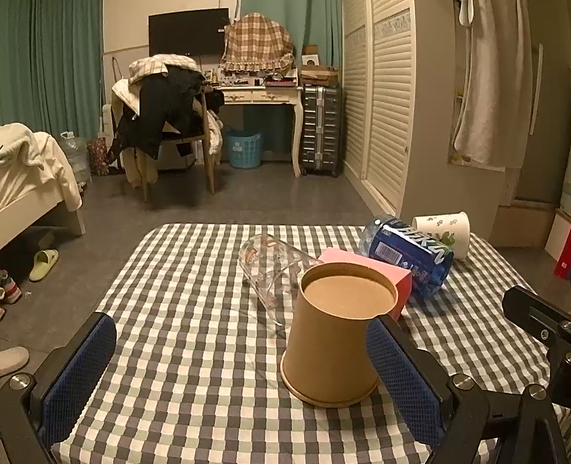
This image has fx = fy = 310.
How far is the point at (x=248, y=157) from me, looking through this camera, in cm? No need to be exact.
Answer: Estimated at 256cm.
